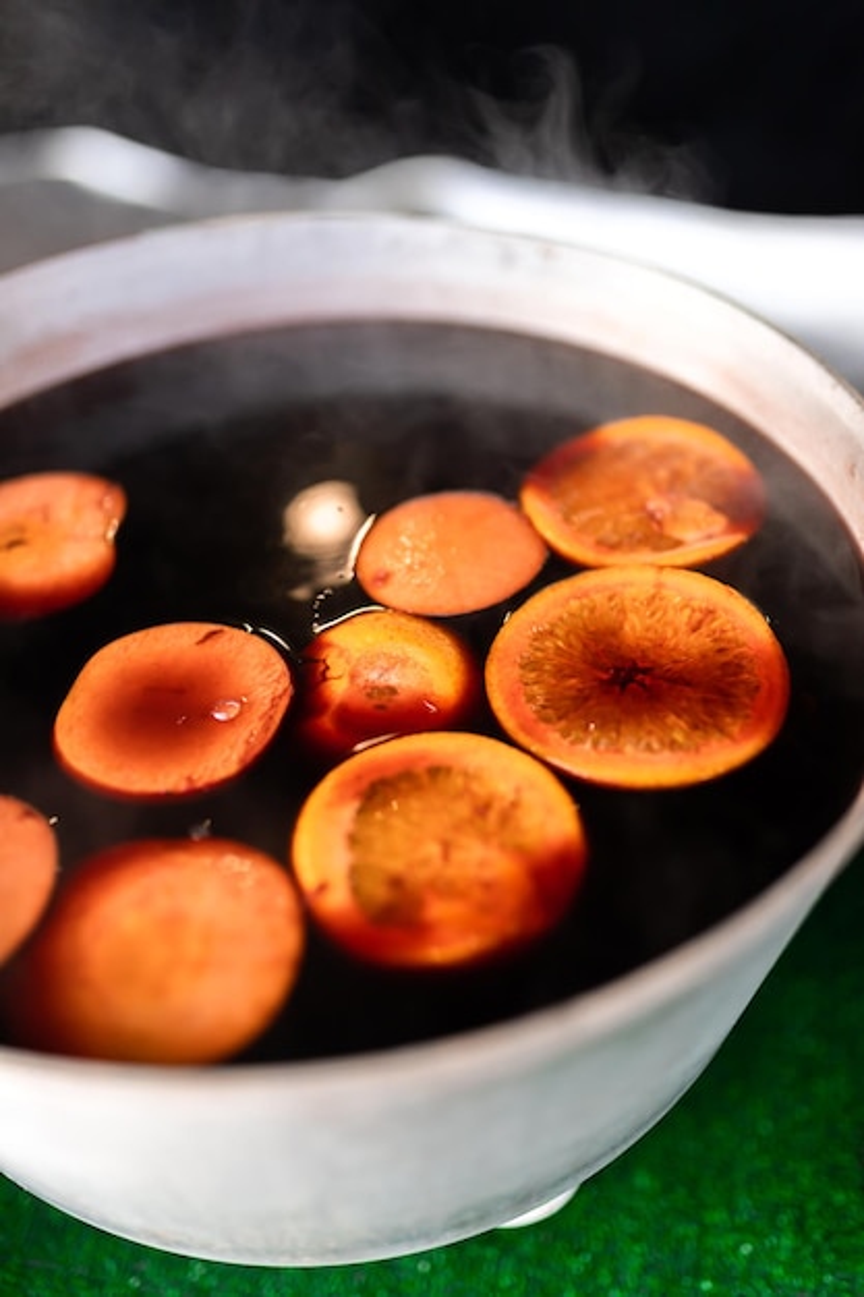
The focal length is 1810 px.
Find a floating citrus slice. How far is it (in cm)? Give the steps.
Pixel: (639, 676)
Edge pixels: (487, 670), (788, 684)
Apparent span = √((788 - 487)² + (684 - 670)²) = 301 px
Real span ≈ 7.4 cm
Distance from the camera = focal length × real span / apparent span = 1810 × 7.4 / 301 = 44.5 cm
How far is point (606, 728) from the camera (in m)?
0.435
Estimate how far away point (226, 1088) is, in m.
0.335
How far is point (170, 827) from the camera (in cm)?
42.2
